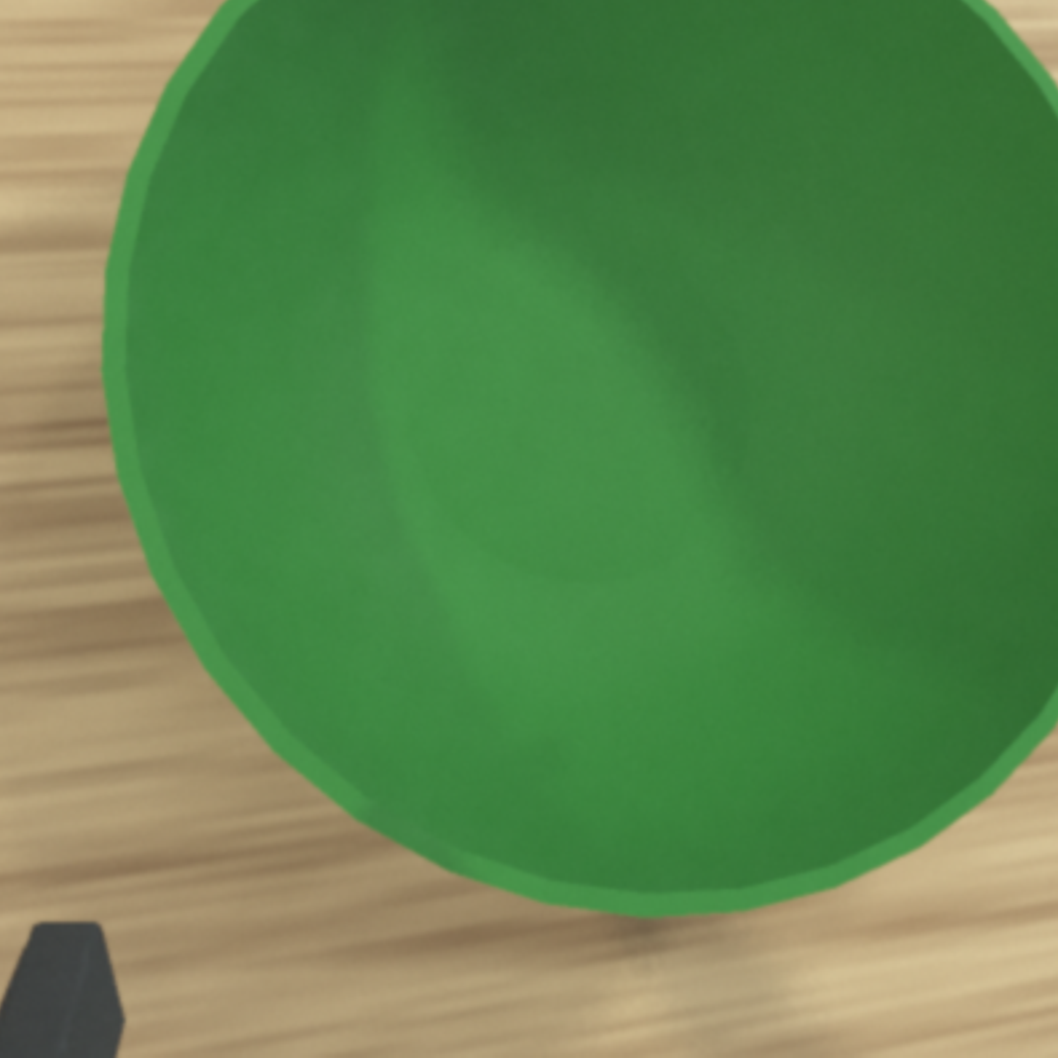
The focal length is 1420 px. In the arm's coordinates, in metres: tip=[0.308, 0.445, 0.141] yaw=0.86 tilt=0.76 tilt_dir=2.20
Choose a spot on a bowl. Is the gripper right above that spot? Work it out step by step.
Bowl: pixel (630, 376)
Spot straight below the gripper: (514, 884)
Error right in the image: about 0.033 m
Error up in the image: about 0.078 m
Image right, in the arm's axes = (cos(yaw), sin(yaw)) = (cos(0.86), sin(0.86)) = (0.652, 0.758)
Image up, in the arm's axes = (-sin(yaw), cos(yaw)) = (-0.758, 0.652)
Move = error right * image right + error up * image up = 0.033 * (0.652, 0.758) + 0.078 * (-0.758, 0.652) = (-0.038, 0.076) m
New position = tip + move = (0.308, 0.445) + (-0.038, 0.076) = (0.270, 0.521) m
Length of the move = sqrt((-0.038)^2 + 0.076^2) = 0.085 m
Lined up (within 0.02 m)? 0.085 >= 0.02, so no
